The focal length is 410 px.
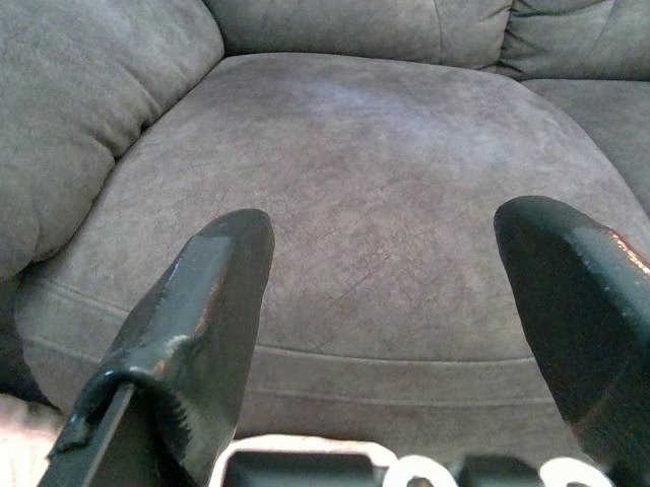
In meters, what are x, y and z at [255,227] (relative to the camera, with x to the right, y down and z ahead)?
(-0.014, -0.001, 0.085)

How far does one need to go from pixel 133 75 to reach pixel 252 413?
0.313 m

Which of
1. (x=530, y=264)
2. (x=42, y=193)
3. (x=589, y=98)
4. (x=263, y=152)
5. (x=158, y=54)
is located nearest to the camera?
(x=530, y=264)

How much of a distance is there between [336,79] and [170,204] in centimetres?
26.8

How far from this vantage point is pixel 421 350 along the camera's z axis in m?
0.282

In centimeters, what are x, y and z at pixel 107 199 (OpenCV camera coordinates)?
(-16.4, -2.6, 30.6)

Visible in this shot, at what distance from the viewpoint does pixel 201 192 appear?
312mm

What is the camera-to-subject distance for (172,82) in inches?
17.18

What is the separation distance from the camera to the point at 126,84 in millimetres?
358

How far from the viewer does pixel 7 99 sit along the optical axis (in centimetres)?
25.1

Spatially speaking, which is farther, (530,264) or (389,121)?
(389,121)

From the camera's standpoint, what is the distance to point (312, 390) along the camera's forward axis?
290mm

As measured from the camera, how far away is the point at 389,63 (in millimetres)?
559

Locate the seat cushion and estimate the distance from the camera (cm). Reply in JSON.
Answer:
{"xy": [386, 203], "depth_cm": 31.2}

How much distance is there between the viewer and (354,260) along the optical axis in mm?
286

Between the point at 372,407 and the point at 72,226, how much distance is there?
0.816 ft

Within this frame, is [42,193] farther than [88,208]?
No

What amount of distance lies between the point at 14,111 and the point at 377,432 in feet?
1.110
